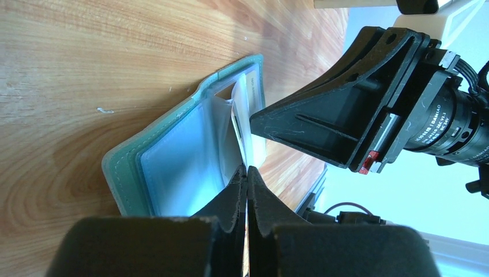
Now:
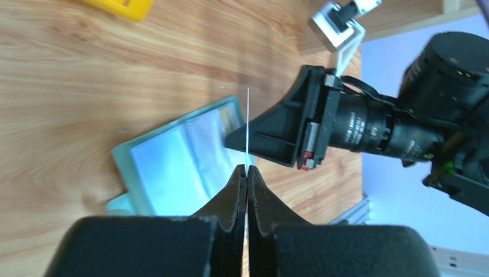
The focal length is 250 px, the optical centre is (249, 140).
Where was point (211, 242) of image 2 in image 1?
on the gripper
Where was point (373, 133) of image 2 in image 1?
[453, 133]
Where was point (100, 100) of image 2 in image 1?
[61, 38]
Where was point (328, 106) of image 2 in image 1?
[425, 95]
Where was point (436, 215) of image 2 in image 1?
[386, 188]
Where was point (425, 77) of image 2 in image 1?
moved
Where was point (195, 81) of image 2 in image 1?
[218, 23]
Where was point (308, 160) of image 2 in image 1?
[373, 163]
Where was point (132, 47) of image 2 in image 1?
out of view
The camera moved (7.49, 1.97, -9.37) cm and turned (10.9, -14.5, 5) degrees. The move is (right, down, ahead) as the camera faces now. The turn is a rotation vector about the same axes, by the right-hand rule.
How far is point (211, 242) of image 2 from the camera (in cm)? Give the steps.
Match in image 1: it moves with the camera, so can't triangulate
Depth ≈ 3.2 cm
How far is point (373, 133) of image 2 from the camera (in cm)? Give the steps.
Match in image 1: (453, 133)
Lens distortion: small
Corrected for the turn = (453, 133) rotated by (-10.9, 14.5, -5) degrees = (592, 159)
Shift in x = 592 - 373 = 219 px
Pixels from centre = 592 - 249 = 343 px
Depth = (focal length * move right - pixels from centre * move ahead) / shift = (250 * 7.49 - 343 * (-9.37)) / 219 = (1872.5 - (-3213.91)) / 219 = 5086.41 / 219 = 23.2 cm
